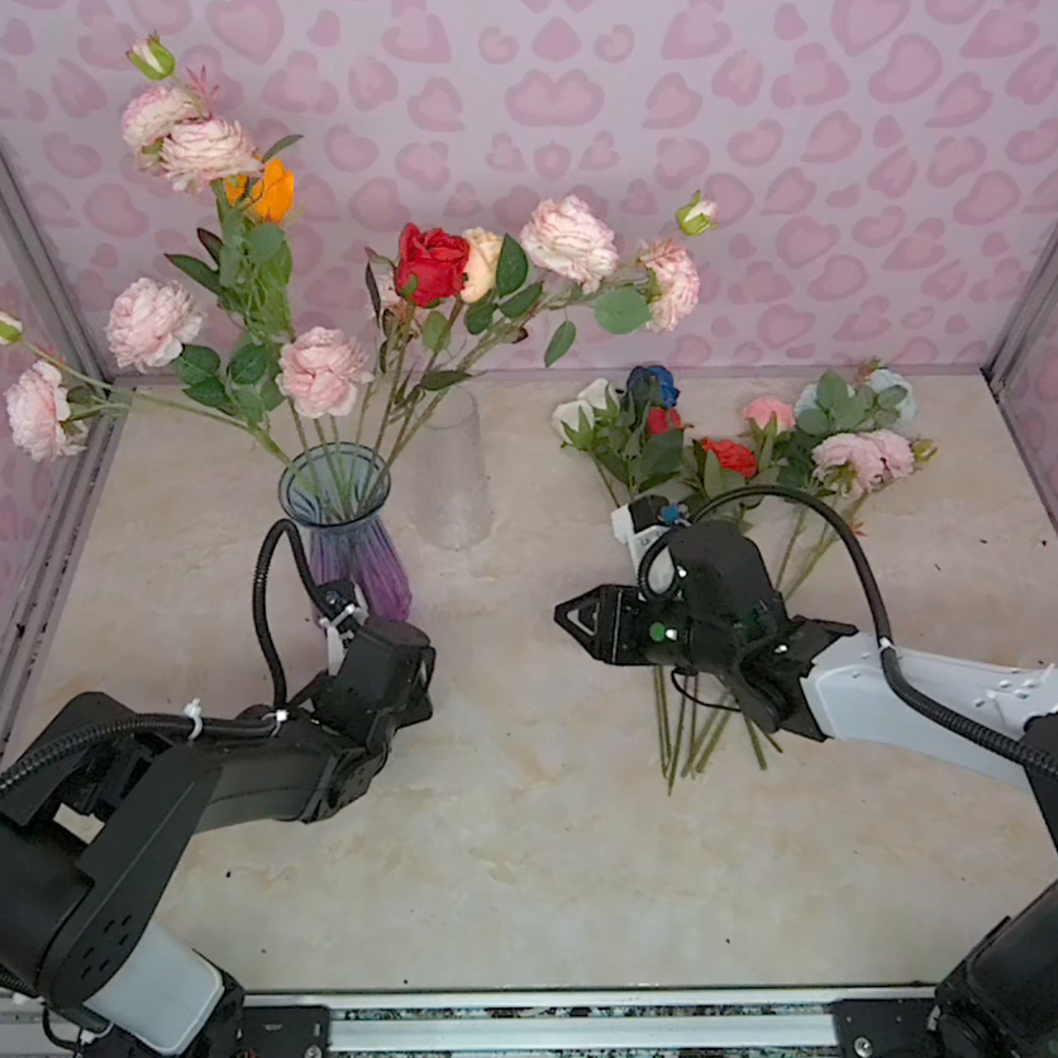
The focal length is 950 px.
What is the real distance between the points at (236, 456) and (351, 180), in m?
0.395
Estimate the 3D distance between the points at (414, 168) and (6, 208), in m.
0.447
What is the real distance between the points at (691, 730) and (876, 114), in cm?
67.1
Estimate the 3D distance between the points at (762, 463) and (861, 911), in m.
0.477
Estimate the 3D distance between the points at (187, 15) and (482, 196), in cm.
35.0
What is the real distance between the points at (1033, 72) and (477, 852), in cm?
94.2
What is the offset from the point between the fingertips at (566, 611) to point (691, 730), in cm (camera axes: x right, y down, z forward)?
12.3, 12.0, 2.7
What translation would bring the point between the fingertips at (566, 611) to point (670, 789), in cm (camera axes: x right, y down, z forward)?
9.7, 16.6, -0.3
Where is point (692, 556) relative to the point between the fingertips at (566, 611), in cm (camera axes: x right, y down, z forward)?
8.3, -7.1, -17.9
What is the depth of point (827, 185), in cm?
106.5
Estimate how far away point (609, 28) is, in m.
0.937
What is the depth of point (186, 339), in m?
0.736
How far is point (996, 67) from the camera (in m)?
0.960
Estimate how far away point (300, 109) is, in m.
0.993
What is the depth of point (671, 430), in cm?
113.5
